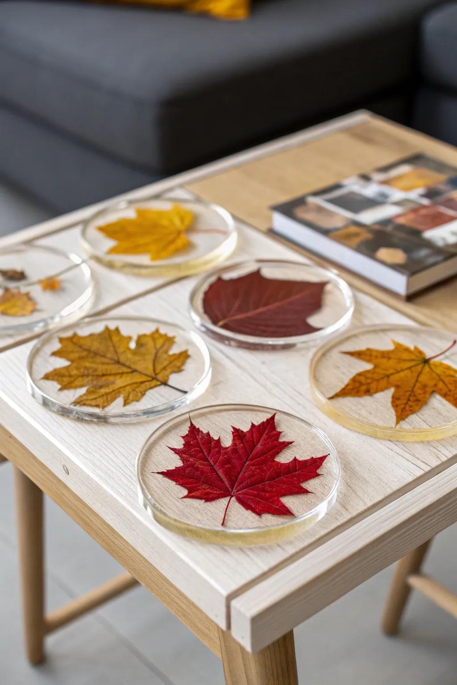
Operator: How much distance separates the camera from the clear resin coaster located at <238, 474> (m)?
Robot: About 0.655 m.
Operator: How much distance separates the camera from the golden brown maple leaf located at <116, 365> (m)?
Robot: About 0.729 m.
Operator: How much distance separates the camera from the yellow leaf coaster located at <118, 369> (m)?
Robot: About 0.726 m.
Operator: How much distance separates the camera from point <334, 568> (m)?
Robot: About 0.614 m.
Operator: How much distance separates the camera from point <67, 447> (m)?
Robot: About 0.678 m.
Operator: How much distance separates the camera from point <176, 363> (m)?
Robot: About 0.733 m.
